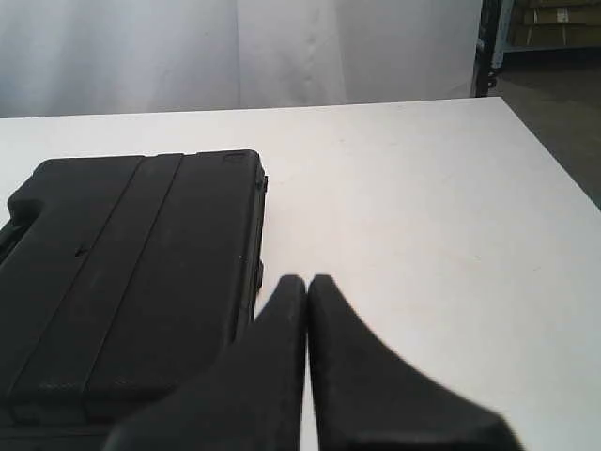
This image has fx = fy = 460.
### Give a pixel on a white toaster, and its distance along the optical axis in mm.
No white toaster in view, so I can't say.

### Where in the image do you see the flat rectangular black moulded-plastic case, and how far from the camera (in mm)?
(123,264), 319 millimeters

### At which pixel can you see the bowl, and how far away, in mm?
This image doesn't seem to have a bowl in it.

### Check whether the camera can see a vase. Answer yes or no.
no

